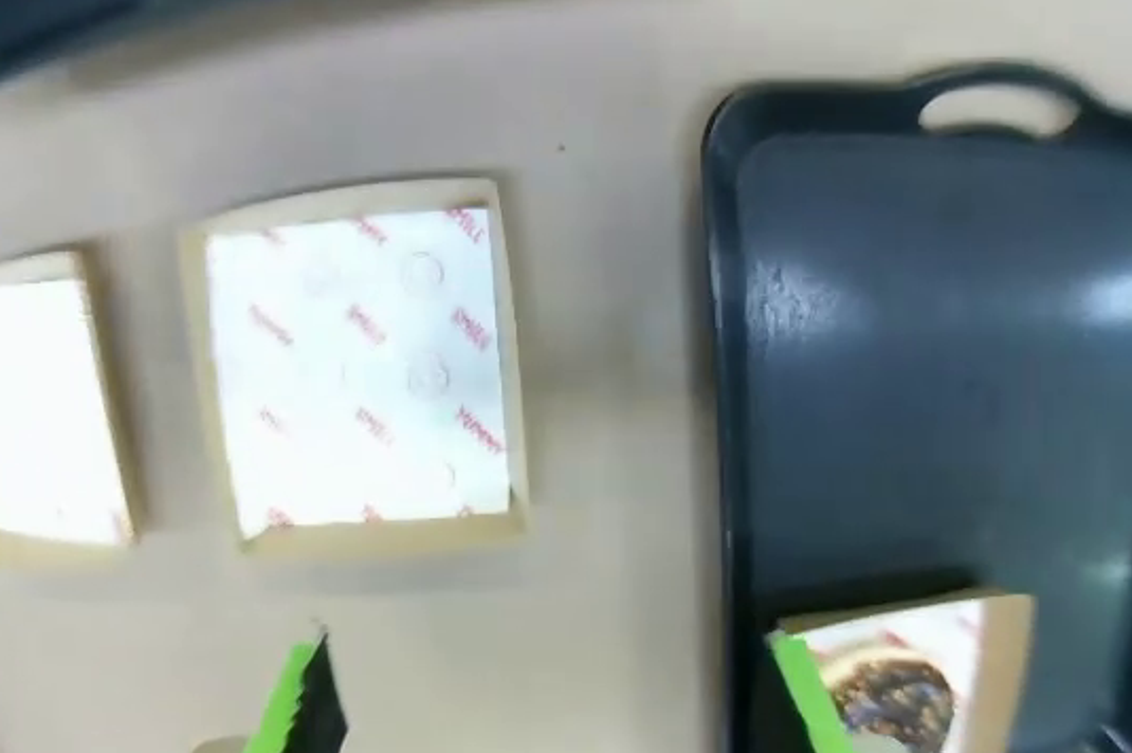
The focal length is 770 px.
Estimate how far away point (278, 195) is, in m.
0.304
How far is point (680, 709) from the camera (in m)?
0.369
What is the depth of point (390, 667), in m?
0.366
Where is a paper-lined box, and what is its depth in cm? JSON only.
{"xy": [350, 311], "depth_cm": 31.6}
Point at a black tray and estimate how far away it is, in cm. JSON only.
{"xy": [961, 314], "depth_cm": 30.3}
